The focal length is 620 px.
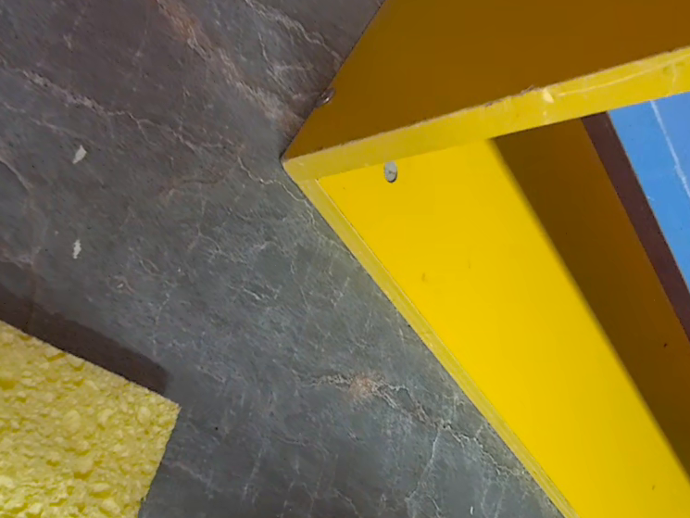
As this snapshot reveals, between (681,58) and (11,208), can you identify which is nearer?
(681,58)

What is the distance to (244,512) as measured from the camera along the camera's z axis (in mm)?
241

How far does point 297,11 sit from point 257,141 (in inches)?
2.41

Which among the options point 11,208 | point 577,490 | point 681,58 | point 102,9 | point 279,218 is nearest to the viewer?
point 681,58

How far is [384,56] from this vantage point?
10.38 inches

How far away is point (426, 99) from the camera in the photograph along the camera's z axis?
21.5 cm

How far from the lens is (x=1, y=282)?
0.184 metres

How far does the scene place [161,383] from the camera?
220 mm

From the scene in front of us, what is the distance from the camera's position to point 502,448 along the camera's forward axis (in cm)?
36.6

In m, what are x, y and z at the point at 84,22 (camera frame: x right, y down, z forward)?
(-0.089, -0.075, 0.207)

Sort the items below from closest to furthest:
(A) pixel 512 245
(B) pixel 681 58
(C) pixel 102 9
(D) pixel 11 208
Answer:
(B) pixel 681 58 < (D) pixel 11 208 < (C) pixel 102 9 < (A) pixel 512 245

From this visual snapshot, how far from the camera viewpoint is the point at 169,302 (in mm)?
224

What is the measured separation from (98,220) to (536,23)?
0.505ft

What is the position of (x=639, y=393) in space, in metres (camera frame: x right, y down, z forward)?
(0.213, 0.092, 0.469)

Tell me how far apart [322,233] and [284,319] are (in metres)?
0.041

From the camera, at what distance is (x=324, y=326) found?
0.904 feet

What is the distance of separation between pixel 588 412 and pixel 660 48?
30.5 cm

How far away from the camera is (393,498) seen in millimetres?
301

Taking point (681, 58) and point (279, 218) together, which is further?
point (279, 218)

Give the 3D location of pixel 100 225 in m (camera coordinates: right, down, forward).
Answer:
(-0.083, -0.010, 0.207)

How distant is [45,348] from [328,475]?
0.139 m

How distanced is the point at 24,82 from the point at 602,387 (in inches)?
15.11

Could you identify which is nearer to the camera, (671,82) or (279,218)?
(671,82)
